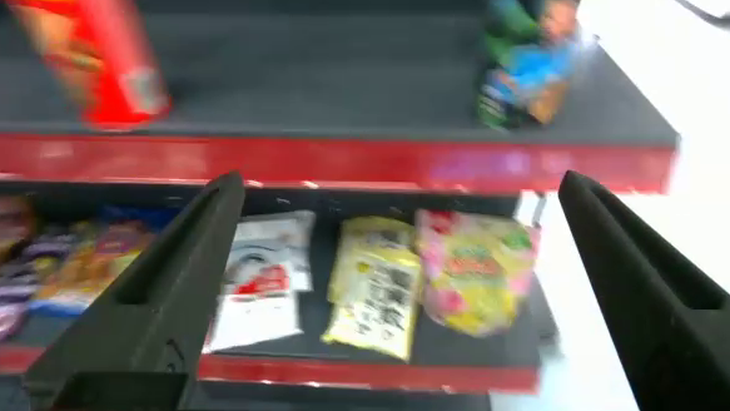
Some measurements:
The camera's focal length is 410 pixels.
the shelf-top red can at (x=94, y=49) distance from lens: 30.3 cm.
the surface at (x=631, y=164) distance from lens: 33.3 cm.
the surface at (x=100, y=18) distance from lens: 29.2 cm.
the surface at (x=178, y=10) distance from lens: 58.3 cm.
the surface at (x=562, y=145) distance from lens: 33.0 cm.
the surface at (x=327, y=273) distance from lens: 75.4 cm.
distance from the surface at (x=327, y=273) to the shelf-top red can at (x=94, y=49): 52.7 cm.
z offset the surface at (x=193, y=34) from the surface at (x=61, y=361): 46.1 cm.
